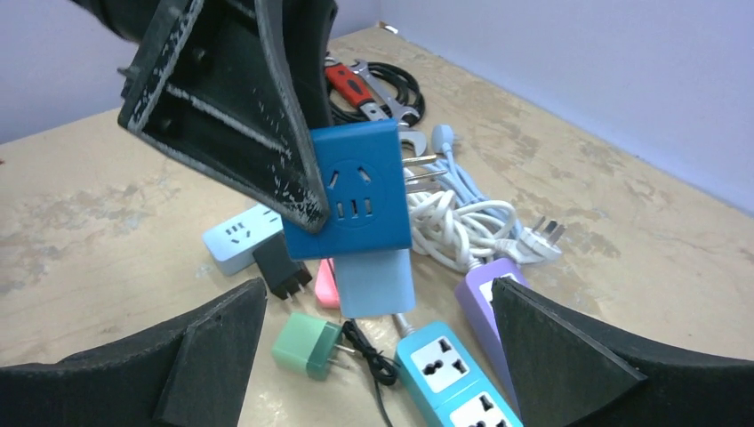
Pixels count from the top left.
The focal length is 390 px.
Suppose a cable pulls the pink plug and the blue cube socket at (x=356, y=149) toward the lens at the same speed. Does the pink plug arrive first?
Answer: No.
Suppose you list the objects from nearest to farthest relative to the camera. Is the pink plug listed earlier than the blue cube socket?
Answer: No.
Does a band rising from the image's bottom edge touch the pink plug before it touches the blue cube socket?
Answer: Yes.
